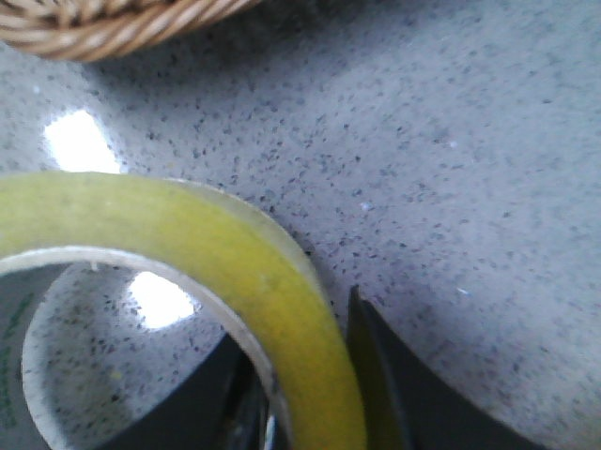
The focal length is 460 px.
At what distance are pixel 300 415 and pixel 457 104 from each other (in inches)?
6.02

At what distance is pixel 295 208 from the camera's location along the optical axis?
18.3cm

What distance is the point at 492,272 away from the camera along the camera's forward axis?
0.190 metres

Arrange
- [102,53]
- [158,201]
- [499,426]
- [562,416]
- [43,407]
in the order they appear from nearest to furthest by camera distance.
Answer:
[499,426]
[158,201]
[102,53]
[43,407]
[562,416]

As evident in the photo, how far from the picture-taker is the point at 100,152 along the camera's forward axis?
0.580 feet

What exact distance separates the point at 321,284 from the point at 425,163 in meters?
0.066

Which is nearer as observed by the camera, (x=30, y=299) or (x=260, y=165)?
(x=30, y=299)

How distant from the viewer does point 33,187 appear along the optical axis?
0.084 meters

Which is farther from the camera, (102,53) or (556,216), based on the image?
(556,216)

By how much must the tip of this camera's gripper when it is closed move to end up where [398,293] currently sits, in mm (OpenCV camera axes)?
(37, 0, 68)

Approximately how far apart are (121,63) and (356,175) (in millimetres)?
102

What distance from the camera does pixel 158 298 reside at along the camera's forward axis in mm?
174

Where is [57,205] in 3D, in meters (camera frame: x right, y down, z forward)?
(-0.043, -0.002, 0.084)

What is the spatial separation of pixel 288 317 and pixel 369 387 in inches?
0.83

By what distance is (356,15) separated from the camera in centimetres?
19.5

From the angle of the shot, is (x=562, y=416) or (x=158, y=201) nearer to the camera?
(x=158, y=201)

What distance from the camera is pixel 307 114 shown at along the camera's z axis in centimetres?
18.8

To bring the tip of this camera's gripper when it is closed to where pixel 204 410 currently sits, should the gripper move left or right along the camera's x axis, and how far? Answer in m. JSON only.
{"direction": "left", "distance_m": 0.017}

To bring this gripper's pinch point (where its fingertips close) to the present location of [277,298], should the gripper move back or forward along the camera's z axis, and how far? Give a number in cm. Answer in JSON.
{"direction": "back", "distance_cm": 3.0}

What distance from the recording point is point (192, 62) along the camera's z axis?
0.605ft

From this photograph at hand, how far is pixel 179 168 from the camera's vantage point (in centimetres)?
18.0

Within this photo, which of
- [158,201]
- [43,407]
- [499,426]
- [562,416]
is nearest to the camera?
[499,426]

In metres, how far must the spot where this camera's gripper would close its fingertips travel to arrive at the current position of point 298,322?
0.032

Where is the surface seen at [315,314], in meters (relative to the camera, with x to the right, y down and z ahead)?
(0.004, 0.019, 0.088)

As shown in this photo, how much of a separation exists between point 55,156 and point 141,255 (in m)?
0.113

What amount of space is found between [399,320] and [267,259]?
0.113 m

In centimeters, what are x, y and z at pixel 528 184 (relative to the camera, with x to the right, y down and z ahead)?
(9.7, -1.3, 19.6)
